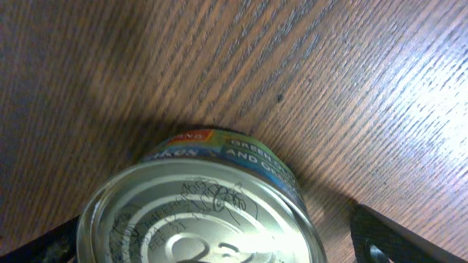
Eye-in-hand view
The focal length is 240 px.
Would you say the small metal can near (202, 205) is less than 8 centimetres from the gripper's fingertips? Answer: Yes
